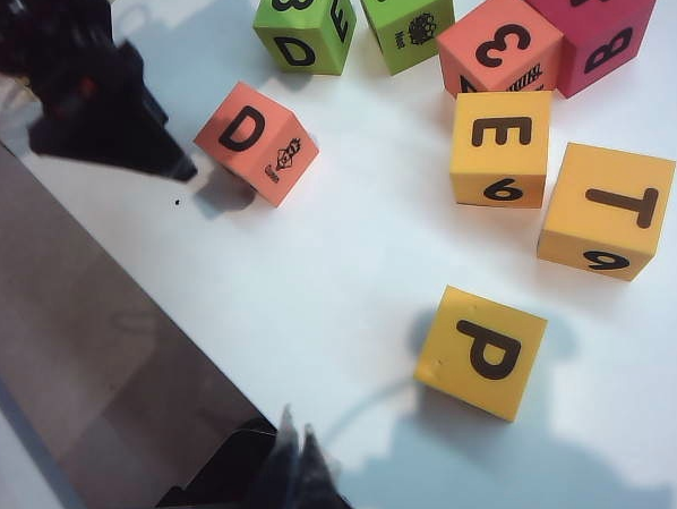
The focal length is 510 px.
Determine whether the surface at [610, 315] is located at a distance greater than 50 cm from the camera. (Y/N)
N
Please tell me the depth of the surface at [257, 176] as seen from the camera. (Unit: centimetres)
33.0 cm
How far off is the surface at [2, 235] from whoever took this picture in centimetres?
148.3 cm
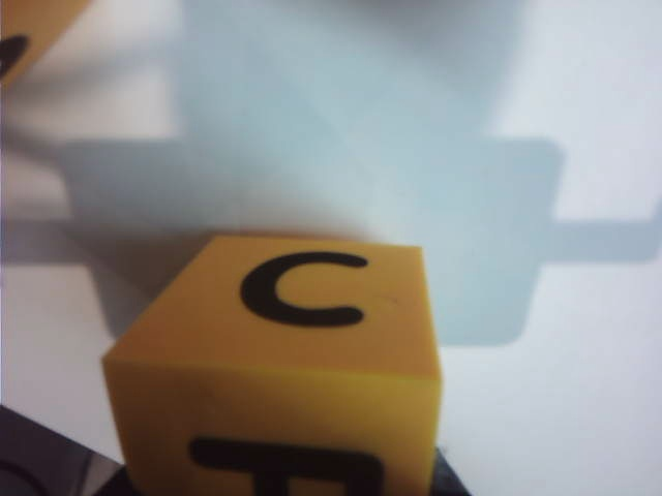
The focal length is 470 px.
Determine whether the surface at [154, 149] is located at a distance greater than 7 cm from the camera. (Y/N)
Y
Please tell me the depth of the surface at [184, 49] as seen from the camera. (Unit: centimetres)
10.5 cm
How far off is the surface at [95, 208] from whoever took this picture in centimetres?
12.4 cm
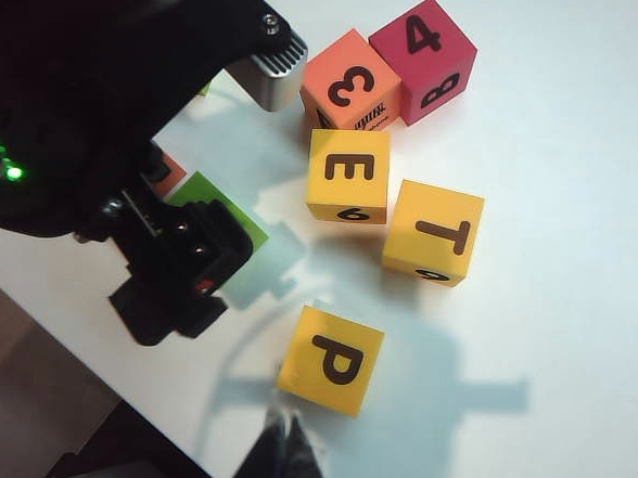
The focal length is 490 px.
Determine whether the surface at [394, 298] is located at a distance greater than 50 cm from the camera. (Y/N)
N
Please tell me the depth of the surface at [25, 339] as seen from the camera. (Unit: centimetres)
116.9 cm
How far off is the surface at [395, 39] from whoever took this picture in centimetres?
32.4 cm
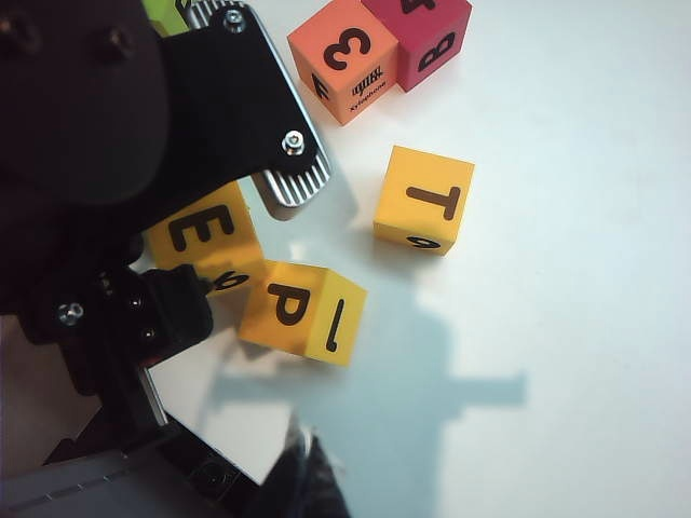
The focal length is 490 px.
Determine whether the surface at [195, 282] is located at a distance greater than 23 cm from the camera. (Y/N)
N
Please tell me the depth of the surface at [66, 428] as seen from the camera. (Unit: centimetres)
109.1 cm
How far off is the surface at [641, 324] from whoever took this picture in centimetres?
32.4 cm
